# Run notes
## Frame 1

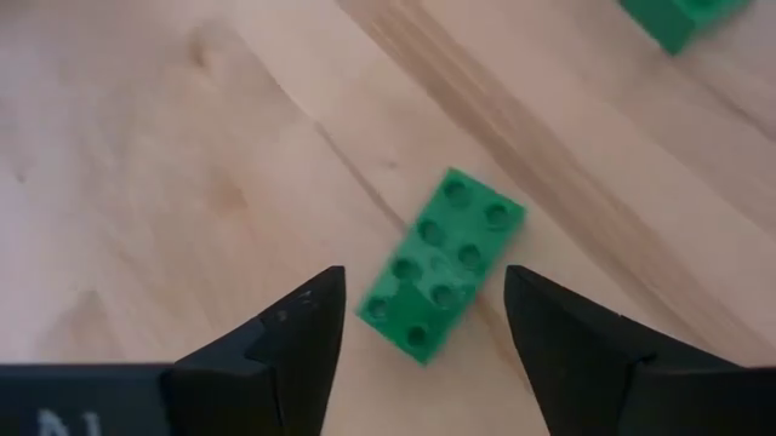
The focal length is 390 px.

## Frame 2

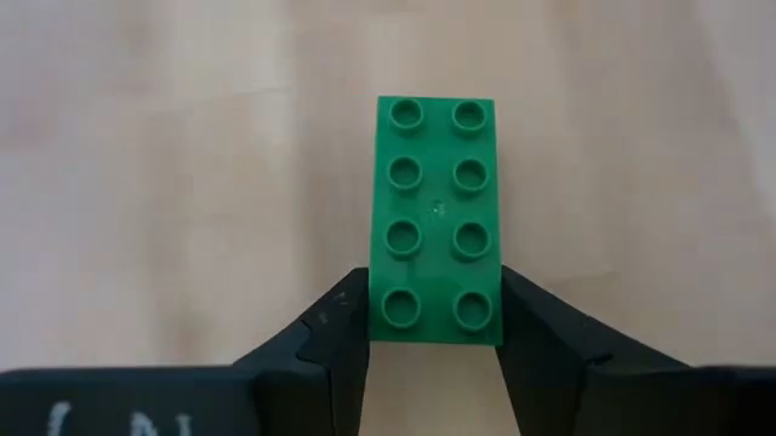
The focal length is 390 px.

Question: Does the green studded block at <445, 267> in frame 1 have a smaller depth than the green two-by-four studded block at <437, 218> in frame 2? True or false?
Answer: false

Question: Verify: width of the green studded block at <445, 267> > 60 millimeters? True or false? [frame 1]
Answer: false

